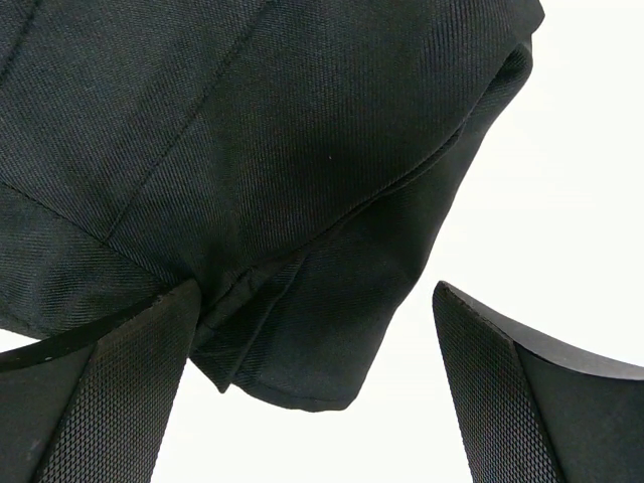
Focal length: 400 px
**Question:** I wonder if the surface at (15, 358) is further away from the camera than the surface at (326, 23). Write 1 for yes and 0 for no.
**Answer:** 0

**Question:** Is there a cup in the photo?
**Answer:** No, there is no cup in the photo.

**Question:** Checking: how far is the point located at (252, 151) from my camera right now in inches? A rough figure will do.
**Answer:** 5 inches

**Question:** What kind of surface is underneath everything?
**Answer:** A plain white surface

**Question:** Depth order question: does the surface at (354, 150) come after the surface at (614, 267) going away from the camera? Write 1 for yes and 0 for no.
**Answer:** 0

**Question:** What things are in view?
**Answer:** A piece of dark fabric and two dark, textured gripper fingers are in view.

